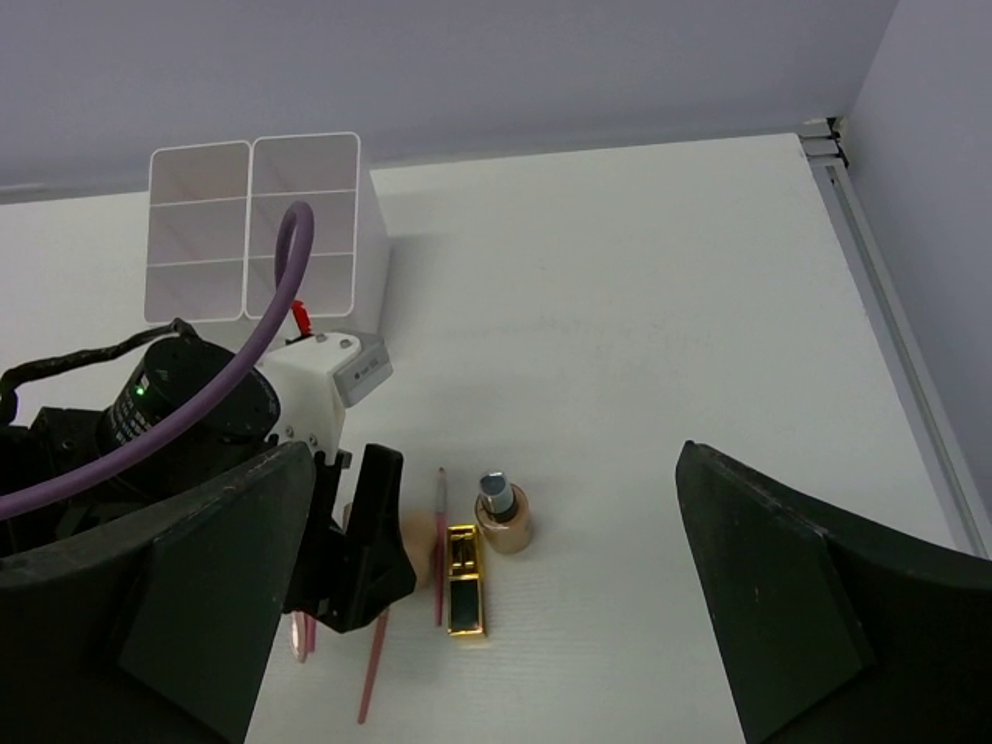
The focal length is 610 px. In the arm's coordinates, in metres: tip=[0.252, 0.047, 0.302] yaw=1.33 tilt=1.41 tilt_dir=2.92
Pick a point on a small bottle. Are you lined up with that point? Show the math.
Small bottle: at (501, 504)
Spot straight below the gripper: (551, 640)
Error right in the picture ≈ -0.024 m
Error up in the picture ≈ 0.069 m
Picture right, in the arm's axes = (cos(yaw), sin(yaw)) = (cos(1.33), sin(1.33)) = (0.238, 0.971)
Picture up, in the arm's axes = (-sin(yaw), cos(yaw)) = (-0.971, 0.238)
Move = error right × picture right + error up × picture up = -0.024 × (0.238, 0.971) + 0.069 × (-0.971, 0.238) = (-0.073, -0.007) m
Target = tip + move = (0.252, 0.047) + (-0.073, -0.007) = (0.179, 0.040) m
Distance to move = √((-0.073)² + (-0.007)²) = 0.073 m
Lined up (within 0.02 m)? 0.073 ≥ 0.02, so no
